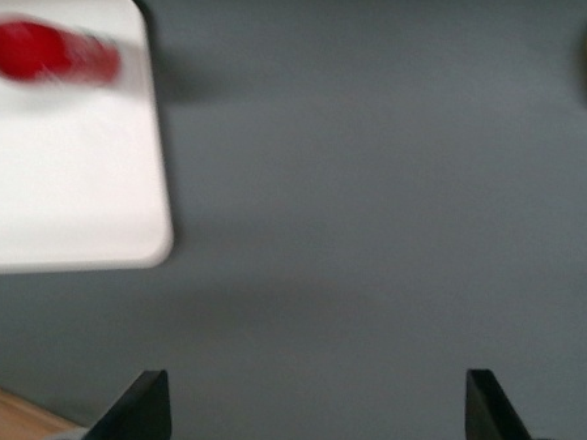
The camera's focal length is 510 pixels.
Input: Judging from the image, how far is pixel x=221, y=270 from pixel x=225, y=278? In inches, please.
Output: 0.4 in.
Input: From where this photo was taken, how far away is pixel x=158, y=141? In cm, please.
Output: 49.9 cm.
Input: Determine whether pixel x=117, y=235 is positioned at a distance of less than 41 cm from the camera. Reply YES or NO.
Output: NO.
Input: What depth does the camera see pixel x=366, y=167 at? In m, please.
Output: 0.479 m.
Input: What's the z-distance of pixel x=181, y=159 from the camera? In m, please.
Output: 0.501 m.
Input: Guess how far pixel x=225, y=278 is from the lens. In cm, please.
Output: 52.4 cm.
